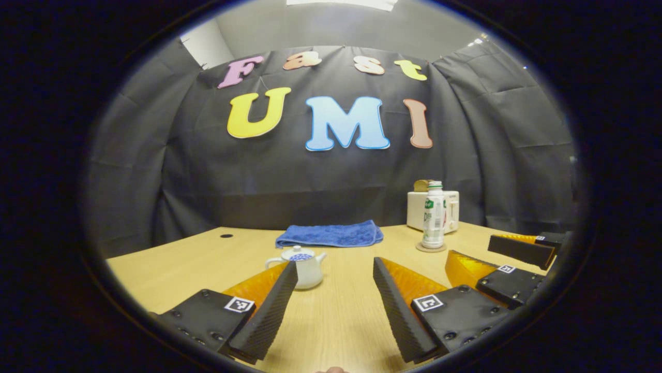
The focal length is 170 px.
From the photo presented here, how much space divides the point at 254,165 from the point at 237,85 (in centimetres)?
65.9

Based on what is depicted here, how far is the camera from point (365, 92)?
29.07 inches

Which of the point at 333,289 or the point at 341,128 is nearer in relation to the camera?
the point at 333,289

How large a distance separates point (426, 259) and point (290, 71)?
120.2cm

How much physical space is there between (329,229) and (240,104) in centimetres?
87.4

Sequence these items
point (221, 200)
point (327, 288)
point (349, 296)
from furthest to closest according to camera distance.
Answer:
point (221, 200) > point (327, 288) > point (349, 296)

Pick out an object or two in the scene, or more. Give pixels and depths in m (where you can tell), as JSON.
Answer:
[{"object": "bottle", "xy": [433, 215], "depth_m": 0.391}, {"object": "small white teapot", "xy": [305, 269], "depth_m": 0.267}, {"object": "wooden table", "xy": [170, 264]}, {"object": "folded blue towel", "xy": [331, 234], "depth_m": 0.547}]

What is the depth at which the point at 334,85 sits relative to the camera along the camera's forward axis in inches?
28.88

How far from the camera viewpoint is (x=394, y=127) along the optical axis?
73.3 centimetres

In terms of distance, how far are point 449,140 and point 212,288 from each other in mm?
1178

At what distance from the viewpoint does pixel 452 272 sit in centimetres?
9.3

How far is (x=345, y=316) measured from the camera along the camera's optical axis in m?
0.18

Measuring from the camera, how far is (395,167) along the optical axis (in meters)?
0.73

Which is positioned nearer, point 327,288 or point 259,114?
point 327,288

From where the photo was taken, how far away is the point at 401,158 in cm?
73.0

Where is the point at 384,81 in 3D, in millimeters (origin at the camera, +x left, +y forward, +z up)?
(-317, 748, 754)

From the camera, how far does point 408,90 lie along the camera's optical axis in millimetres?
753

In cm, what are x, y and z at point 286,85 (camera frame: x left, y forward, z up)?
(25.4, 72.2, 67.1)
